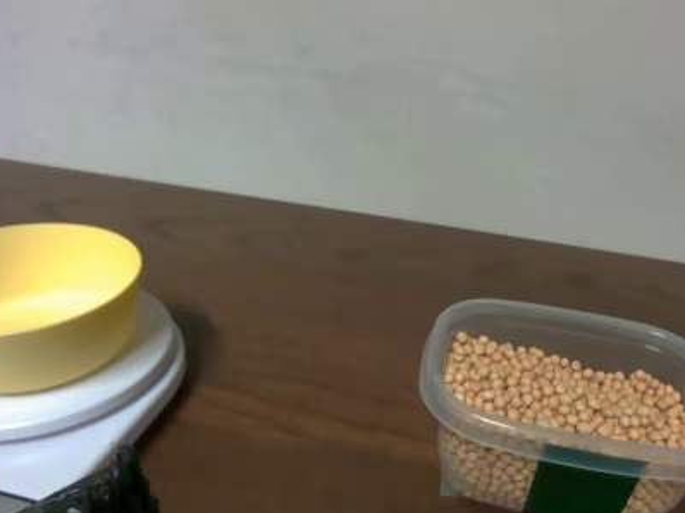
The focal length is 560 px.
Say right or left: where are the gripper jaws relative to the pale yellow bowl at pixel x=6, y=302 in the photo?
Right
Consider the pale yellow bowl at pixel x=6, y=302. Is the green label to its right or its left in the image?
Right
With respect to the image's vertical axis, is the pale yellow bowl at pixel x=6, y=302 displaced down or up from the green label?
Up
